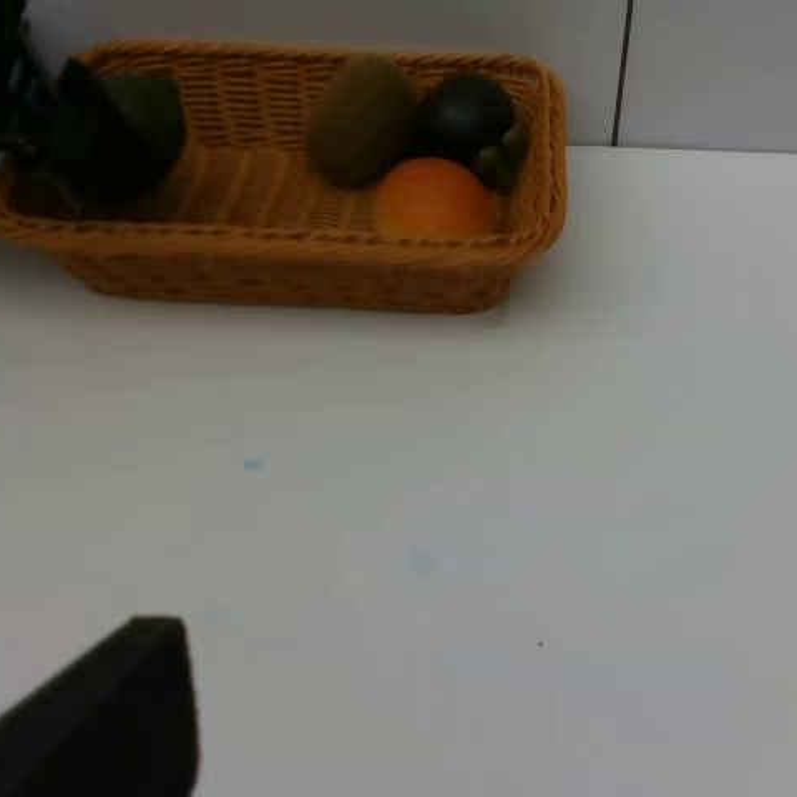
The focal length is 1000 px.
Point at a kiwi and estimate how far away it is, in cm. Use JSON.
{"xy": [361, 120], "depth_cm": 65.3}
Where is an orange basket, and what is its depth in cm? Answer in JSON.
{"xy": [283, 244], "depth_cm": 54.7}
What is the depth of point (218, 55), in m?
0.697
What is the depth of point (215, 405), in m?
0.554
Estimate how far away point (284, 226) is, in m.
0.665
